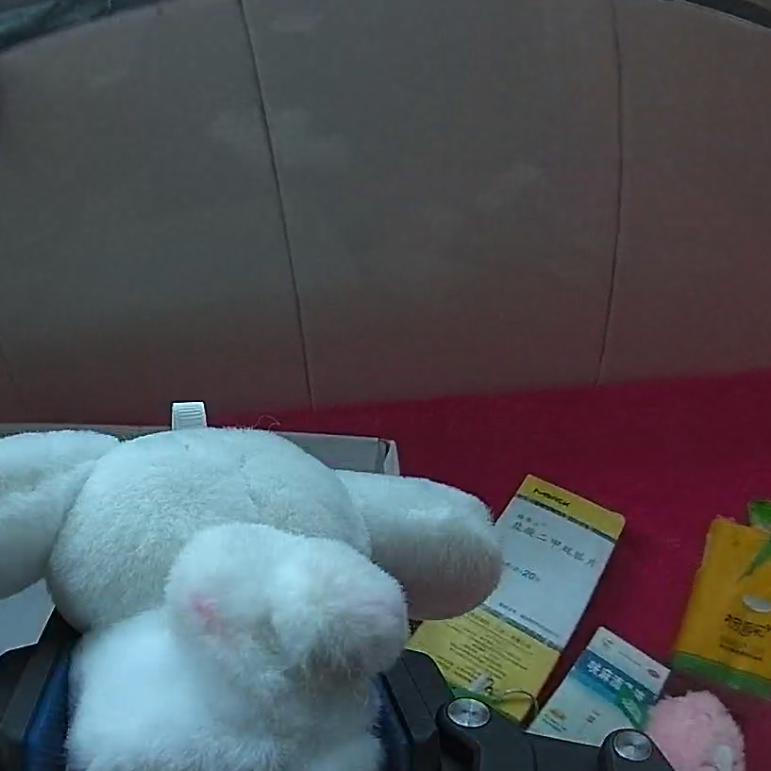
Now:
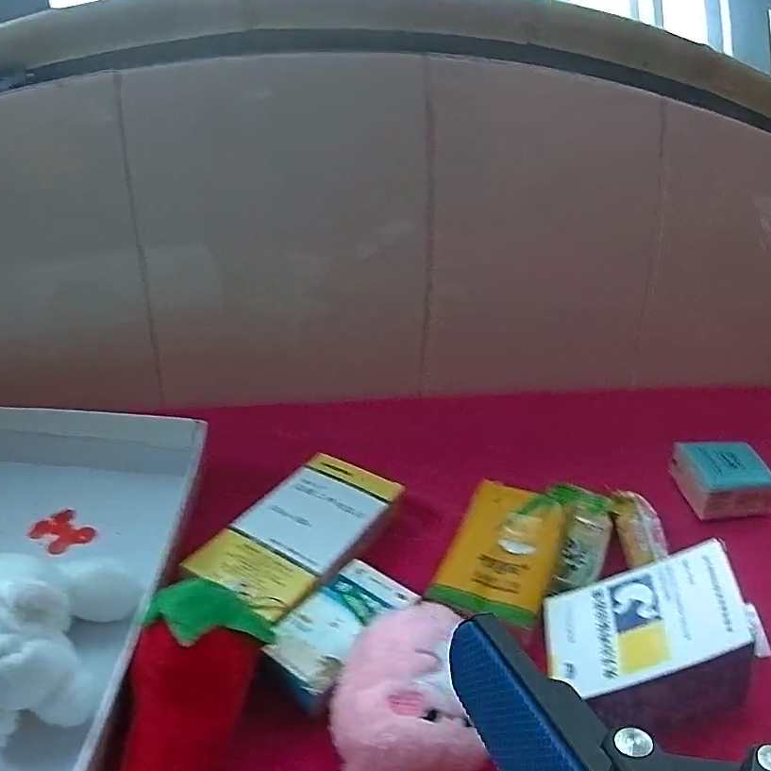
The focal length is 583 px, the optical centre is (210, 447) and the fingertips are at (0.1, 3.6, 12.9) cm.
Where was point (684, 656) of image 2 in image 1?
out of view
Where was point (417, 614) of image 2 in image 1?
[693, 714]
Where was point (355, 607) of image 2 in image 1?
[617, 697]
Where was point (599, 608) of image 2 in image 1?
out of view
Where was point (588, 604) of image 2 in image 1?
out of view
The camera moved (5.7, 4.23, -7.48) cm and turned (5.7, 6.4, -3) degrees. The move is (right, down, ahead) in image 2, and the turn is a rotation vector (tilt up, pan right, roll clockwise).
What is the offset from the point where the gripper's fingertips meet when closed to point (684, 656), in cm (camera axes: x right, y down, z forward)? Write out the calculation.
Same point in image 1: out of view, so can't triangulate
Estimated depth: about 13.8 cm
Right of the camera: about 16.0 cm
Down from the camera: about 7.0 cm
Offset = (right, down, depth) - fingertips = (16.0, 7.0, 13.8) - (0.1, 3.6, 12.9) = (15.9, 3.4, 0.9) cm
If I closed now, would that point be between the fingertips? no
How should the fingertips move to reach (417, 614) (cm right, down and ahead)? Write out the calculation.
Same point in image 1: (693, 714)
Lens distortion: too large to triangulate
Estimated depth: about 20.3 cm
Right of the camera: about 7.8 cm
Down from the camera: about 6.3 cm
Offset = (right, down, depth) - fingertips = (7.8, 6.3, 20.3) - (0.1, 3.6, 12.9) = (7.7, 2.7, 7.4) cm
If I closed now, would that point be between the fingertips? no
